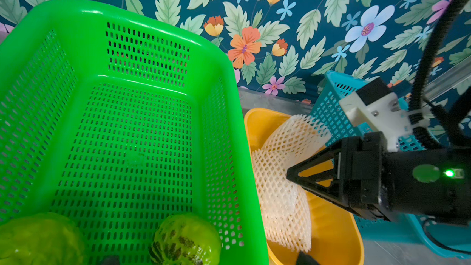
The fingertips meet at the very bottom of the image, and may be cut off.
Input: gripper has to go right for the bare green custard apple near (184,250)?
Output: no
Input: which closer to fingertip, the blue basket near (403,226) or the yellow tray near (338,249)
Tell me briefly.
Output: the yellow tray
Input: Hey, is the bright green perforated basket near (102,134) within 400mm of your fingertips right now?
Output: yes
